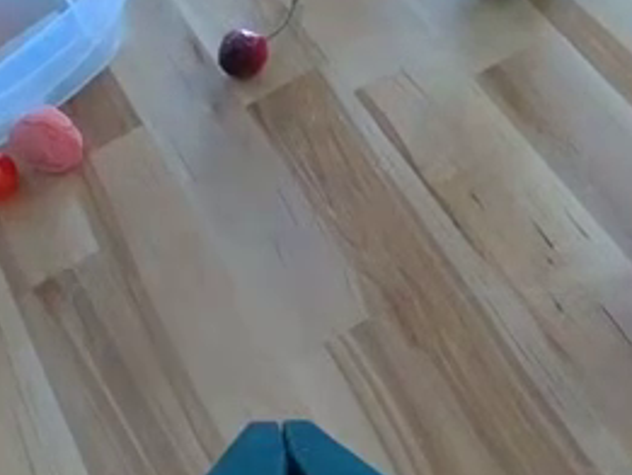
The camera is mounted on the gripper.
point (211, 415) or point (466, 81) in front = point (211, 415)
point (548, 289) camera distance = 12.7 inches
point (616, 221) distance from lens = 13.2 inches
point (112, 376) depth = 12.4 inches
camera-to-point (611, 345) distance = 12.2 inches
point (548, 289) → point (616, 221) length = 1.6 inches
